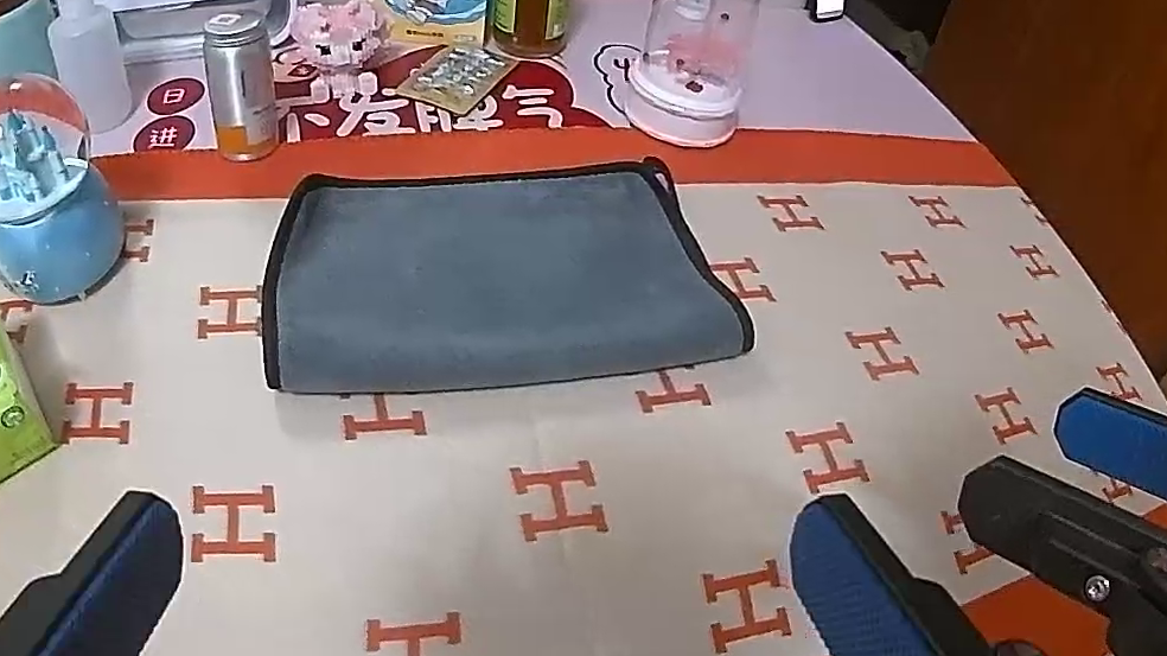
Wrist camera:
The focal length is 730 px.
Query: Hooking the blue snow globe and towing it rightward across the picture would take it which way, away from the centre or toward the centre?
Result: toward the centre
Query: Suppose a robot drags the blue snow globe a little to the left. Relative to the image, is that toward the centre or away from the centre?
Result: away from the centre
